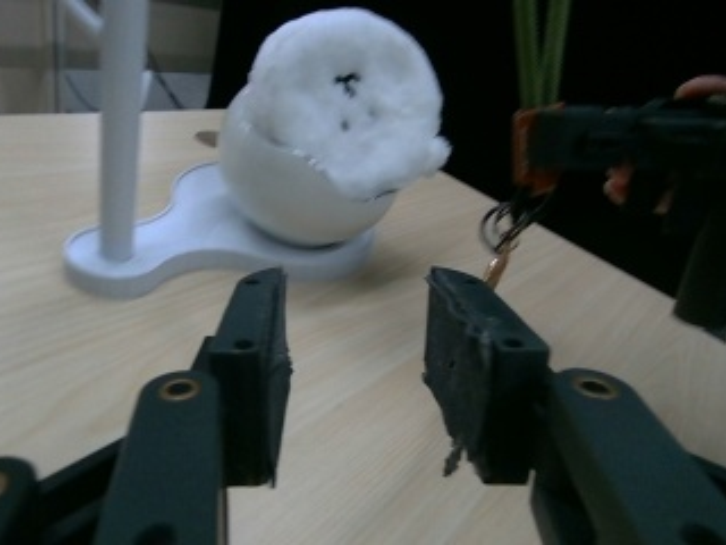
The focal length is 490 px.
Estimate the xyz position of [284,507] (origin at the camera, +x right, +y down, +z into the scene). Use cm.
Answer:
(-3.4, 10.0, 20.7)

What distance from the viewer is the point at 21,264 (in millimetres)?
272

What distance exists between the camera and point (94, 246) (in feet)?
0.94

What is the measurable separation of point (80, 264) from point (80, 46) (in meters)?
1.54

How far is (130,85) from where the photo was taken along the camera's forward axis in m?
0.23

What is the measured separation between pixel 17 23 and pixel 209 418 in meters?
1.71

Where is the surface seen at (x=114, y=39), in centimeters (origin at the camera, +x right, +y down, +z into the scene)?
(-11.4, -10.7, 21.5)

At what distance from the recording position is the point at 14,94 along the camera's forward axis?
5.250ft

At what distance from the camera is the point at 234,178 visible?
0.32 metres

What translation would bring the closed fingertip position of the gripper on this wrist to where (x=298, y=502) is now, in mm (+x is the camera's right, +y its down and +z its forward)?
(-28, 92, 97)

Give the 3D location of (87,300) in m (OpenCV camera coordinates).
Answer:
(-0.156, 0.016, 0.266)

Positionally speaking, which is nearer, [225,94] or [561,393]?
[561,393]

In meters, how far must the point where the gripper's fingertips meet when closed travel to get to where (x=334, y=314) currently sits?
0.22

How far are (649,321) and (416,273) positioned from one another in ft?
0.75

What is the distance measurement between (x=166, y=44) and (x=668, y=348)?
1.75 meters

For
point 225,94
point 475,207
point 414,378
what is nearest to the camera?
point 414,378

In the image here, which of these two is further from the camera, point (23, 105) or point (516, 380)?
point (23, 105)

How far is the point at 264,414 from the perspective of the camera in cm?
7.4

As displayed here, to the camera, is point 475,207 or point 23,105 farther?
point 23,105

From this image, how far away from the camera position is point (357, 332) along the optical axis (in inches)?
12.65

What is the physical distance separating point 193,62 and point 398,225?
5.298ft

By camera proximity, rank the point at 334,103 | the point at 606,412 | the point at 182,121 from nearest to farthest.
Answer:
the point at 606,412, the point at 334,103, the point at 182,121

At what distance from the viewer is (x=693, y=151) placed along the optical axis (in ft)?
0.68

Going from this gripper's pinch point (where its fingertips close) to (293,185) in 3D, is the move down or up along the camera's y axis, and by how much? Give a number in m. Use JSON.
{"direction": "up", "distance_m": 0.062}

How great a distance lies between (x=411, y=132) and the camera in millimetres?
353

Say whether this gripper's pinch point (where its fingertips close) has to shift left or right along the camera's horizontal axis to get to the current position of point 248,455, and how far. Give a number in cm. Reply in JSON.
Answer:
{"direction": "left", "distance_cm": 1.7}

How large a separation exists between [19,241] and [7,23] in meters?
1.42
